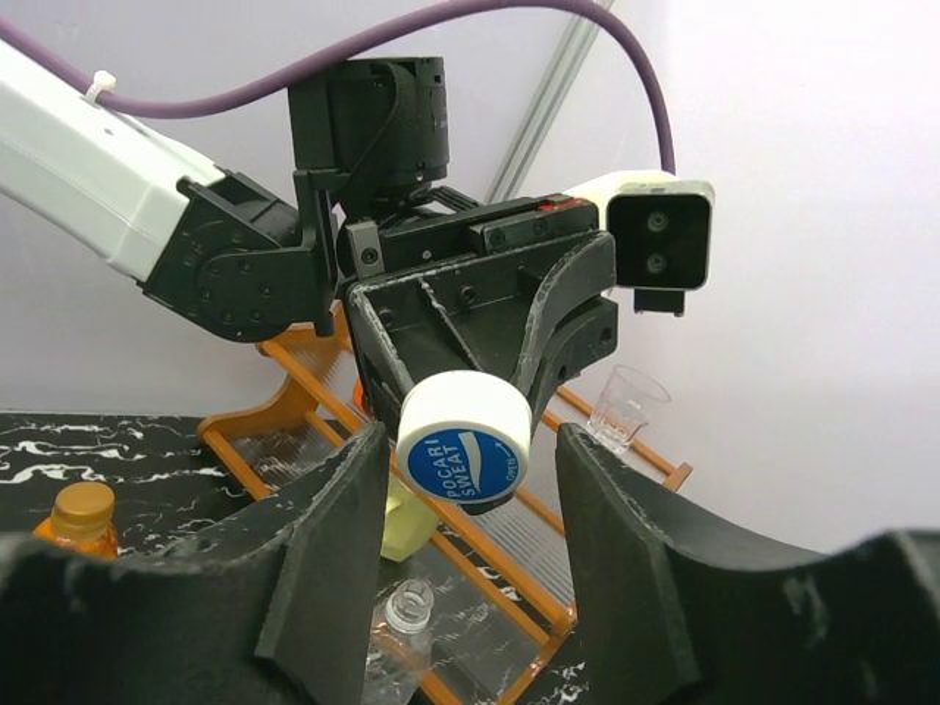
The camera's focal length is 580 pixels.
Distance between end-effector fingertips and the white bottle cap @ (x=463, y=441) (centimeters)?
2.6

